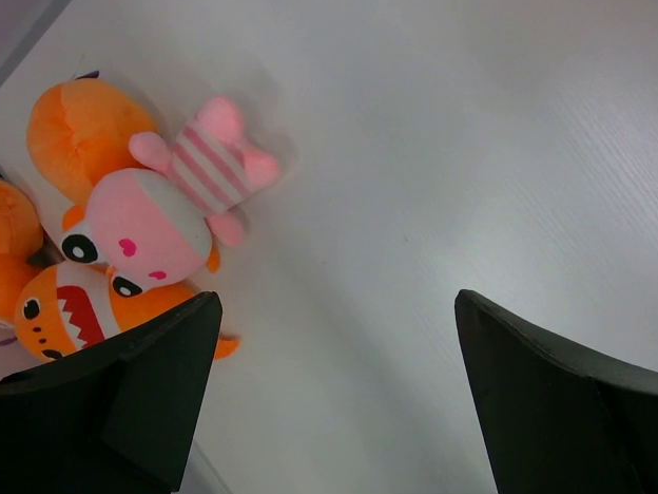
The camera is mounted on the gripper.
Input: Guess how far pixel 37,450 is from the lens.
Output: around 2.4 inches
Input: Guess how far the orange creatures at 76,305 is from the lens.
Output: around 16.0 inches
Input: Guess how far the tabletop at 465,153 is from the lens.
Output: around 14.8 inches
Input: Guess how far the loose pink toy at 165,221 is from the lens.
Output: around 13.6 inches
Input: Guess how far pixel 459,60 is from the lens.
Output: around 14.5 inches
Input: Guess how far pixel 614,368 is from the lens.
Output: around 3.0 inches
